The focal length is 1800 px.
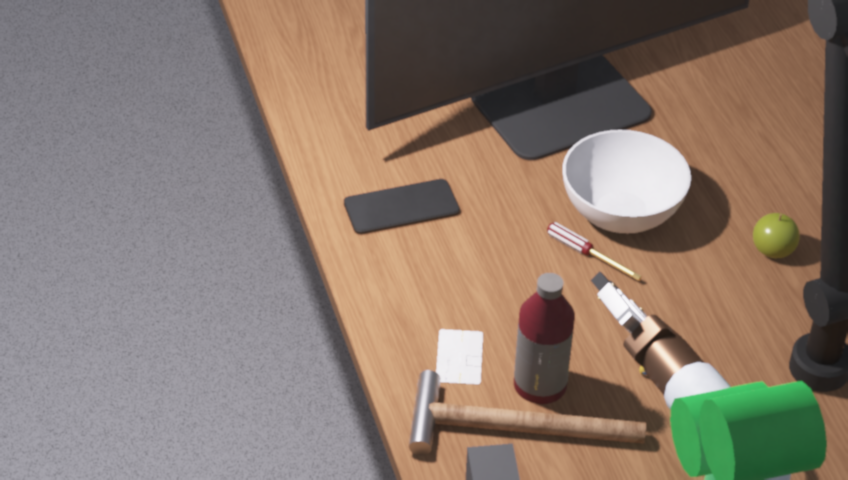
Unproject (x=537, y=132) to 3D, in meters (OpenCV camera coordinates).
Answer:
(0.158, -0.150, 2.502)

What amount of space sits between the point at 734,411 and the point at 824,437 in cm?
7.9

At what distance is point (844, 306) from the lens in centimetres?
208.9

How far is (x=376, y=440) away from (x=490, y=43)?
843 millimetres

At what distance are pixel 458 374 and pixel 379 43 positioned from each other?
44.2 cm

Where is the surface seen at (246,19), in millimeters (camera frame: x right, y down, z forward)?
(-266, -330, 2687)

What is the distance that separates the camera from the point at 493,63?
2.43 meters

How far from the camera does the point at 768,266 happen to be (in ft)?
7.67

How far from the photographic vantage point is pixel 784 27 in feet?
8.86

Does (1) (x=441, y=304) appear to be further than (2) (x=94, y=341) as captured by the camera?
No

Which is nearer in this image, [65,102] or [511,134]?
[511,134]

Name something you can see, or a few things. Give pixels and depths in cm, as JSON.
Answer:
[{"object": "bowl", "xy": [625, 180], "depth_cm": 243.5}, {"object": "card", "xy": [459, 356], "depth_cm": 221.5}]

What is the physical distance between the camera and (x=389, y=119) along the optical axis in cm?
240.3

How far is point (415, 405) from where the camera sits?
83.99 inches

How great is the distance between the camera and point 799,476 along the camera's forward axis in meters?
2.09

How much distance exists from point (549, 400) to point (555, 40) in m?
0.55

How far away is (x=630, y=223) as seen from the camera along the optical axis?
7.581ft

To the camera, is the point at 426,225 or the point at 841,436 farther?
the point at 426,225
